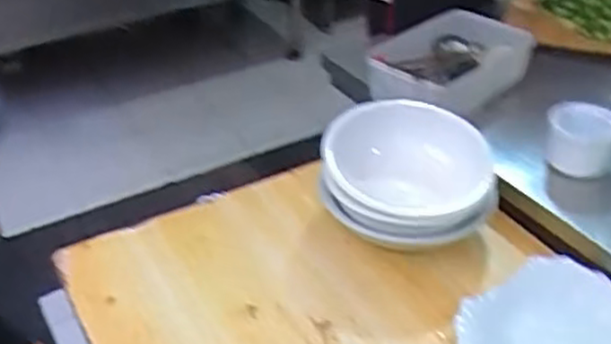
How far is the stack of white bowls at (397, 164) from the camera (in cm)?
100.3
